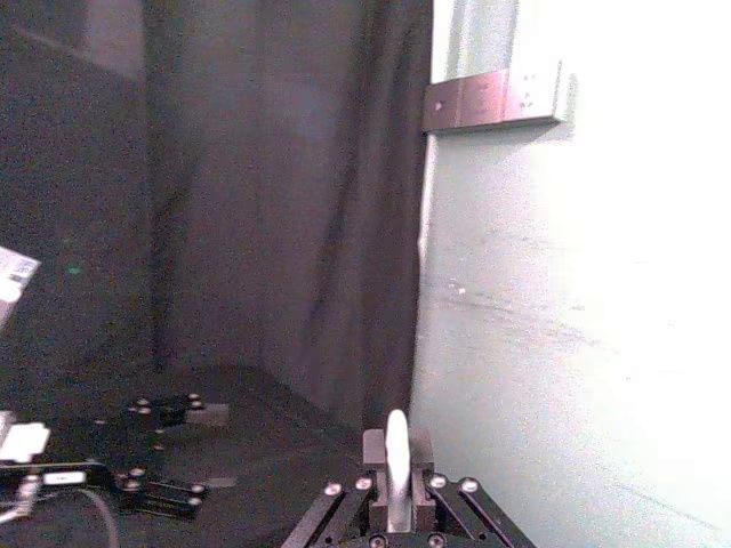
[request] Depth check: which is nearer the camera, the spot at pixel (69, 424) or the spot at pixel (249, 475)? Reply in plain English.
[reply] In the depth comparison of the spot at pixel (69, 424) and the spot at pixel (249, 475), the closer one is the spot at pixel (69, 424).
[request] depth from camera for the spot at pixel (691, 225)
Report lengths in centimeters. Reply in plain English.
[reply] From the lens, the spot at pixel (691, 225) is about 57.9 cm away.
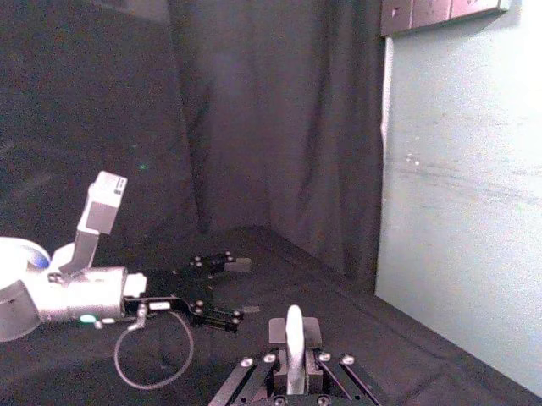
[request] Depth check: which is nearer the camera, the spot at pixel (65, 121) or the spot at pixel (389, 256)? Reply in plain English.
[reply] In the depth comparison of the spot at pixel (65, 121) and the spot at pixel (389, 256), the closer one is the spot at pixel (65, 121).
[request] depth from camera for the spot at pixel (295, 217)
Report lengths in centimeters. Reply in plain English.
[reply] From the lens, the spot at pixel (295, 217) is about 94.0 cm away.
